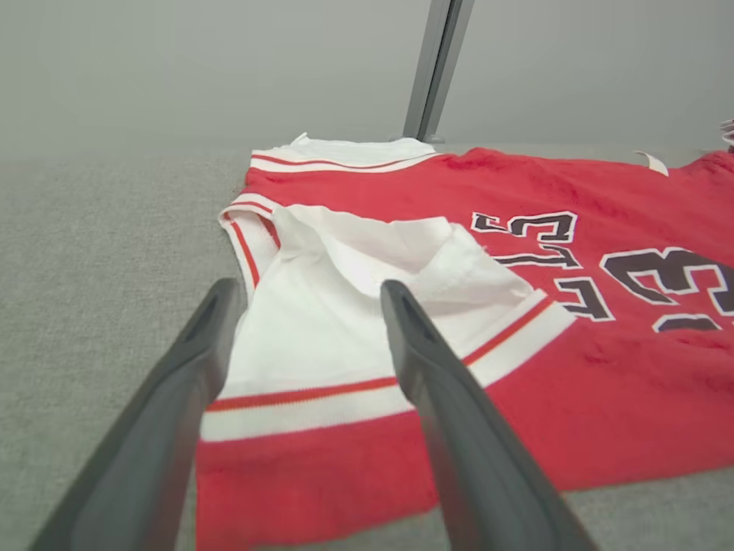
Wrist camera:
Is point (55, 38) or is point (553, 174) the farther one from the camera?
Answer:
point (55, 38)
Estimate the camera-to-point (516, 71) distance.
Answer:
roughly 25.6 in
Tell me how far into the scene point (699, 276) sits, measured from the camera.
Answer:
roughly 9.6 in
